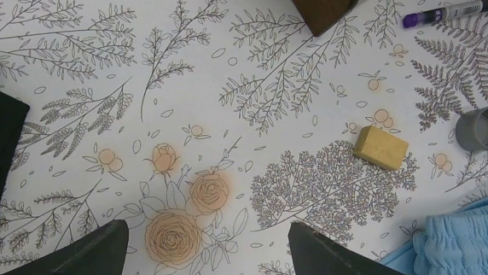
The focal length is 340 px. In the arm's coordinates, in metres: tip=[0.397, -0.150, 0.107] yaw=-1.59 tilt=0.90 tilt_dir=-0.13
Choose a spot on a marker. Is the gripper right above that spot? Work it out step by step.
Marker: pixel (472, 8)
Spot straight below the gripper: (192, 215)
Offset right in the image ≈ 0.206 m
Offset up in the image ≈ 0.155 m
Image right, in the arm's axes = (cos(yaw), sin(yaw)) = (cos(-1.59), sin(-1.59)) = (-0.019, -1.000)
Image up, in the arm's axes = (-sin(yaw), cos(yaw)) = (1.000, -0.019)
Move = offset right × image right + offset up × image up = 0.206 × (-0.019, -1.000) + 0.155 × (1.000, -0.019) = (0.151, -0.209) m
New position = tip + move = (0.397, -0.150) + (0.151, -0.209) = (0.548, -0.359) m
Distance to move = √(0.151² + (-0.209)²) = 0.258 m
Lined up (within 0.02 m)? 0.258 ≥ 0.02, so no
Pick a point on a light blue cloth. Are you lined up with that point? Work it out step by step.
Light blue cloth: pixel (448, 255)
Spot straight below the gripper: (192, 215)
Offset right in the image ≈ 0.163 m
Offset up in the image ≈ -0.024 m
Image right, in the arm's axes = (cos(yaw), sin(yaw)) = (cos(-1.59), sin(-1.59)) = (-0.019, -1.000)
Image up, in the arm's axes = (-sin(yaw), cos(yaw)) = (1.000, -0.019)
Move = offset right × image right + offset up × image up = 0.163 × (-0.019, -1.000) + (-0.024) × (1.000, -0.019) = (-0.027, -0.163) m
New position = tip + move = (0.397, -0.150) + (-0.027, -0.163) = (0.370, -0.313) m
Distance to move = √((-0.027)² + (-0.163)²) = 0.165 m
Lined up (within 0.02 m)? 0.165 ≥ 0.02, so no
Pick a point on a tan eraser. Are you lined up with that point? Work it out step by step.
Tan eraser: pixel (380, 147)
Spot straight below the gripper: (192, 215)
Offset right in the image ≈ 0.132 m
Offset up in the image ≈ 0.050 m
Image right, in the arm's axes = (cos(yaw), sin(yaw)) = (cos(-1.59), sin(-1.59)) = (-0.019, -1.000)
Image up, in the arm's axes = (-sin(yaw), cos(yaw)) = (1.000, -0.019)
Move = offset right × image right + offset up × image up = 0.132 × (-0.019, -1.000) + 0.050 × (1.000, -0.019) = (0.047, -0.133) m
New position = tip + move = (0.397, -0.150) + (0.047, -0.133) = (0.444, -0.283) m
Distance to move = √(0.047² + (-0.133)²) = 0.141 m
Lined up (within 0.02 m)? 0.141 ≥ 0.02, so no
